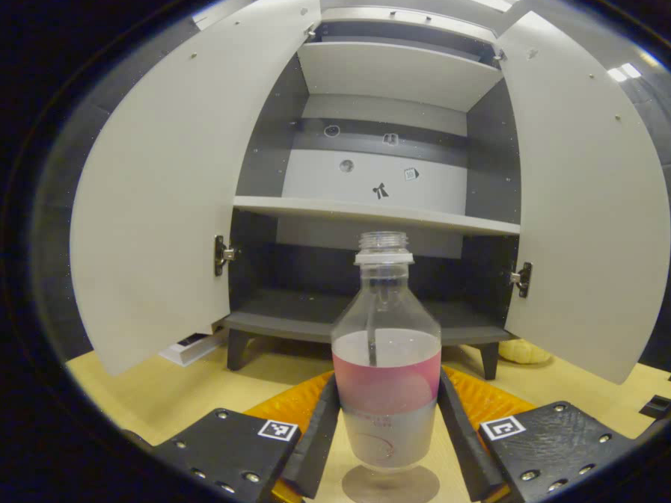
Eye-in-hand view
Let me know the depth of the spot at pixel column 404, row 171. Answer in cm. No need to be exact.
61 cm
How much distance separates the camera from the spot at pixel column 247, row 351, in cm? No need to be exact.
46 cm
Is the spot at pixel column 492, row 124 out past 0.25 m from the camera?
yes
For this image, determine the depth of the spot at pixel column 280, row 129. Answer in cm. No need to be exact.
51 cm
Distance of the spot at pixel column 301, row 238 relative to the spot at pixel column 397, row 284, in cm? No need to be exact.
49 cm
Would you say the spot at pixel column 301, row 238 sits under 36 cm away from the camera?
no
